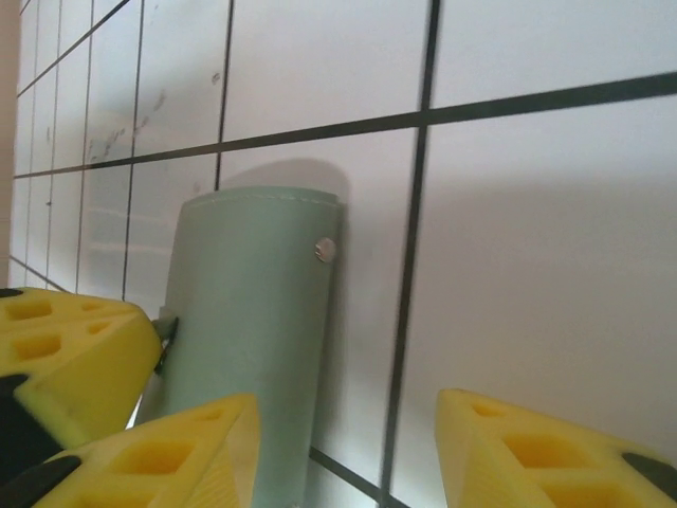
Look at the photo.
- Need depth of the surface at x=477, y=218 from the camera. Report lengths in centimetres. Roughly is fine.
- It's roughly 9 cm from the lens.
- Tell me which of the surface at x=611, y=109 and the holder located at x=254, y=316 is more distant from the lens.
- I'd go with the holder located at x=254, y=316.
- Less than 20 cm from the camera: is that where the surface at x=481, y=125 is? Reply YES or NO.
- YES
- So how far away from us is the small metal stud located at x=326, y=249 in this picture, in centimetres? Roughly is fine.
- That's 12 cm.
